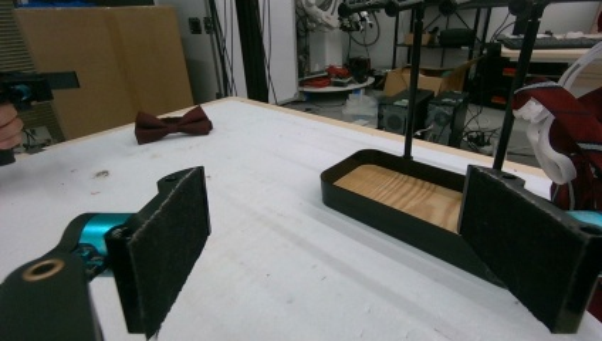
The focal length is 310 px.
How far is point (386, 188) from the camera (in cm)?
33.3
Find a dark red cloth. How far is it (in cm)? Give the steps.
Pixel: (154, 127)
Endpoints: (136, 129), (207, 118)
Size in the image = sqrt((207 - 136)^2 + (129 - 118)^2) = 72 px
True size ≈ 11.8 cm
Distance = focal length * true size / size in the image = 310 * 11.8 / 72 = 50.8 cm
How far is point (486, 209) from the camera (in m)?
0.089
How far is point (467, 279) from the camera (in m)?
0.232
